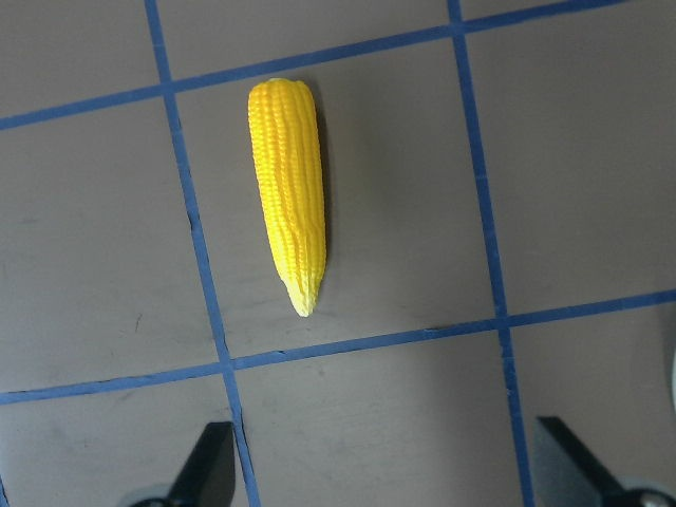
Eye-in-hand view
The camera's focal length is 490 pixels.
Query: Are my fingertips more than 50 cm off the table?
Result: nope
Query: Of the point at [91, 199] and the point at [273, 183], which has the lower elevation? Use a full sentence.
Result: Of the point at [91, 199] and the point at [273, 183], the point at [91, 199] is lower.
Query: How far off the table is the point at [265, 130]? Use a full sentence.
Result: Relative to the table, the height of the point at [265, 130] is 4 cm.
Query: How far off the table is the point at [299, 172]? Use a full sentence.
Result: Relative to the table, the height of the point at [299, 172] is 4 cm.
